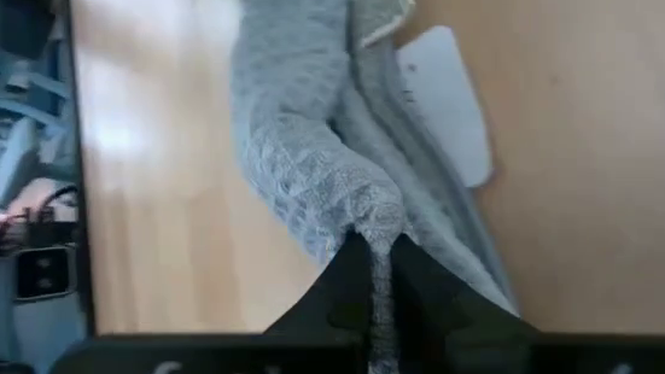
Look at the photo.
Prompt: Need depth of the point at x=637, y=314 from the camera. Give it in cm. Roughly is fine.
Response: 9

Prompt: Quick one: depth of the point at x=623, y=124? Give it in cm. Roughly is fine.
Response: 9

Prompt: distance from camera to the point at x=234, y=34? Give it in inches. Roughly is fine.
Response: 8

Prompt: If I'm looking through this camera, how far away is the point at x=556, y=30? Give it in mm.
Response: 103

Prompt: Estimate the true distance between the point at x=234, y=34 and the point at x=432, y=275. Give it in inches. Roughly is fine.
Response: 7

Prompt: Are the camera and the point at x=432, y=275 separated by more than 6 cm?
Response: yes

